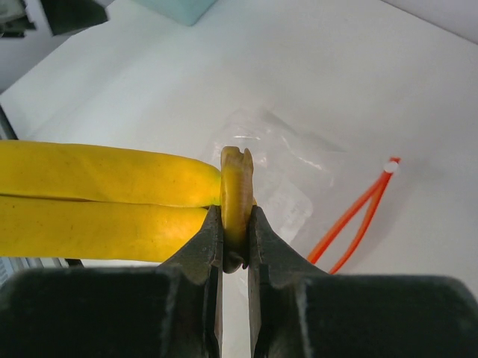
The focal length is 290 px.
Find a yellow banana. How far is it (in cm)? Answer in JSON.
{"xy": [77, 171], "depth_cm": 17.5}
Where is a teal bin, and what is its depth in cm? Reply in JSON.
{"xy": [187, 11], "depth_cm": 58.7}
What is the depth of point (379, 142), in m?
0.431
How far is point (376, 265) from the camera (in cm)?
37.4
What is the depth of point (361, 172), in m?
0.422
